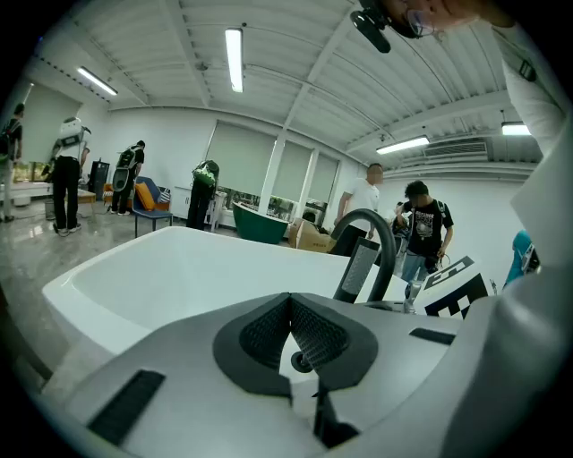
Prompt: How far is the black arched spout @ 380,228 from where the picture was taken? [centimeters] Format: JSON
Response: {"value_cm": 20.5}

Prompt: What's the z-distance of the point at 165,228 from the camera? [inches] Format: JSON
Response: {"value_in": 22.2}

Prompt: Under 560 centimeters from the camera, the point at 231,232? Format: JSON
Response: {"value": true}

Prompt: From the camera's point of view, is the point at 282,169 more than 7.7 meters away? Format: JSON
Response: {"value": false}

